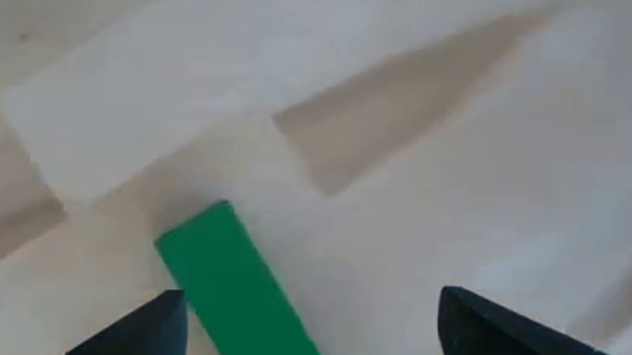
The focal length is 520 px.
1. How long would a straight line from the green block near (252, 330) to pixel (45, 323) be?
a) 6 cm
b) 11 cm
a
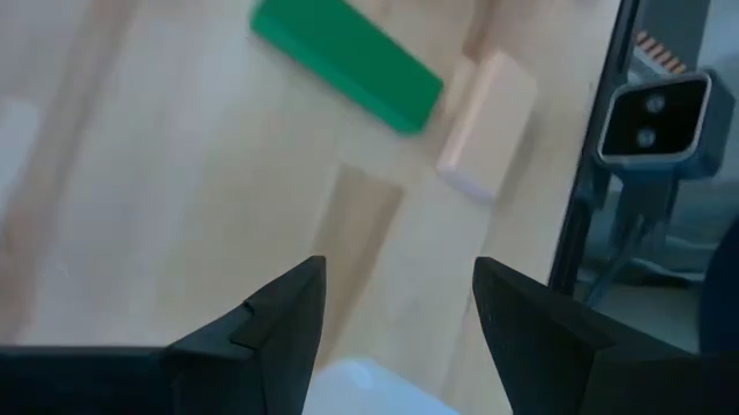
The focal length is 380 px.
2. How long would a straight line from the green block near (346, 63) to the tan block near (485, 127) be?
a) 11 cm
b) 7 cm
b
